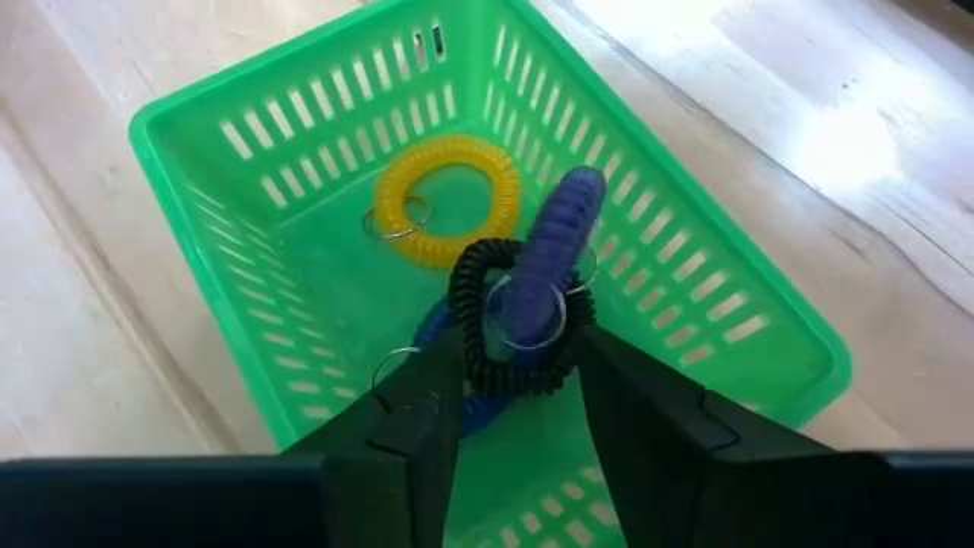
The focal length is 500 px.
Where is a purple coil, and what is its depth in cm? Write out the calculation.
Pixel: (550, 256)
Edge pixels: (527, 244), (574, 263)
Apparent span = √((574 − 527)² + (263 − 244)²) = 51 px
Actual span ≈ 1.2 cm
Distance = focal length × actual span ÷ apparent span = 500 × 1.2 ÷ 51 = 11.8 cm
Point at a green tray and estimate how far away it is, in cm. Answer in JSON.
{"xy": [265, 145], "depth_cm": 15.3}
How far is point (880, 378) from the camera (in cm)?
16.2
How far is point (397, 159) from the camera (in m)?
0.180
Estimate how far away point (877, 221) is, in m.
0.183
